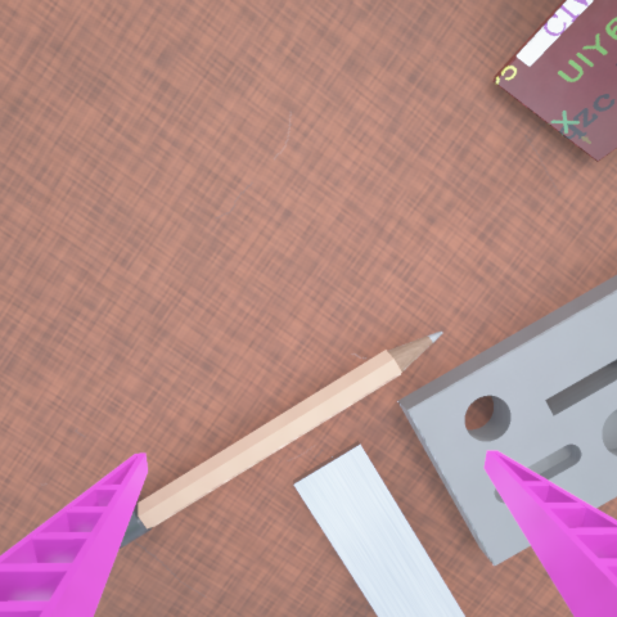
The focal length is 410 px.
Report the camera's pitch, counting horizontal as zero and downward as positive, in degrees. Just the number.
81
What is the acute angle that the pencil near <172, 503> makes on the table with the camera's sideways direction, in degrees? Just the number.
31
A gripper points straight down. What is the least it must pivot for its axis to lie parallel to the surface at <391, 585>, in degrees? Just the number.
90
